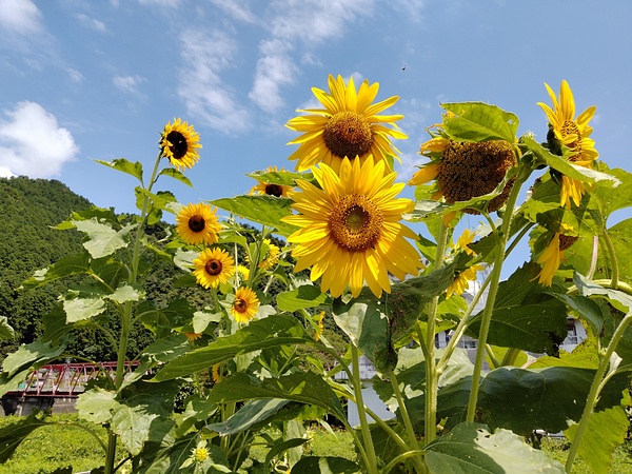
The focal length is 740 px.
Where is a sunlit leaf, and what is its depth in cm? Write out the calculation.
Location: (260, 210)
Opposite edges: (210, 201), (296, 228)
Apparent size = sqrt((296 - 210)^2 + (228 - 201)^2) = 90 px
Real size: about 15.0 cm
Distance = focal length * real size / apparent size = 740 * 15.0 / 90 = 123.3 cm
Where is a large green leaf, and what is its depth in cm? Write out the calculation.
Location: (238, 344)
Opposite edges: (154, 378), (299, 323)
Apparent size = sqrt((299 - 154)^2 + (378 - 323)^2) = 155 px
Real size: about 26.2 cm
Distance = focal length * real size / apparent size = 740 * 26.2 / 155 = 125.1 cm
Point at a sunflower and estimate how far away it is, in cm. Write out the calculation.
Location: (353, 228)
Opposite edges: (323, 163), (379, 295)
Apparent size = sqrt((379 - 323)^2 + (295 - 163)^2) = 143 px
Real size: about 22.5 cm
Distance = focal length * real size / apparent size = 740 * 22.5 / 143 = 116.4 cm
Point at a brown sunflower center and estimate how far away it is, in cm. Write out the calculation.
Location: (475, 171)
Opposite edges: (438, 181), (515, 159)
Apparent size = sqrt((515 - 438)^2 + (181 - 159)^2) = 80 px
Real size: about 12.8 cm
Distance = focal length * real size / apparent size = 740 * 12.8 / 80 = 118.4 cm
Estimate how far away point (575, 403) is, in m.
1.318
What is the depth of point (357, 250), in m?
1.171
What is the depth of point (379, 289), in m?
1.123
